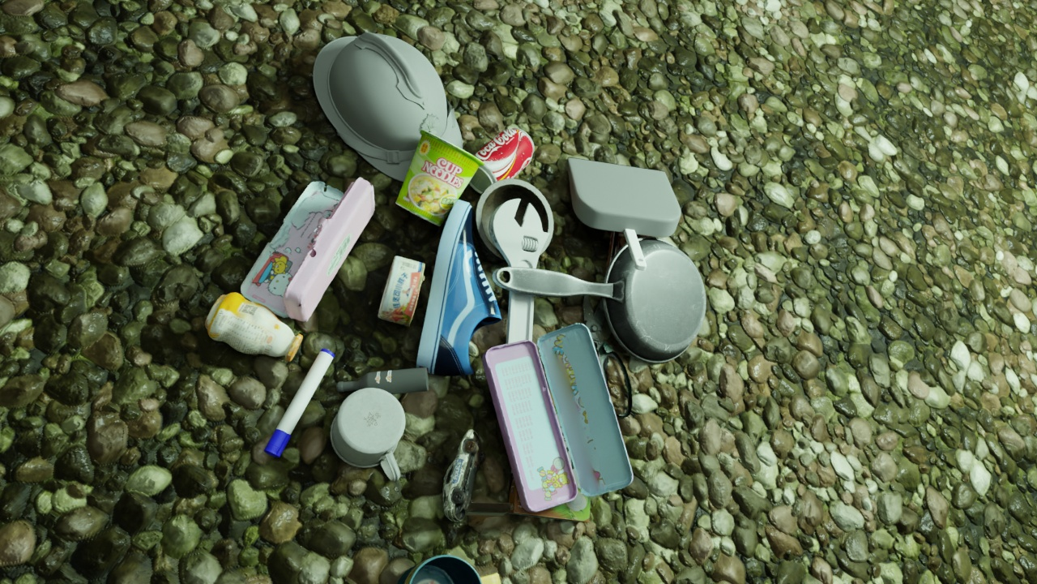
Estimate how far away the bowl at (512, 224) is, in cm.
107.3
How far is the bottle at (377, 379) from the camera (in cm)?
93.2
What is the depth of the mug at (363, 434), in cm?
89.4
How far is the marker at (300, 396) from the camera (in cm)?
90.7
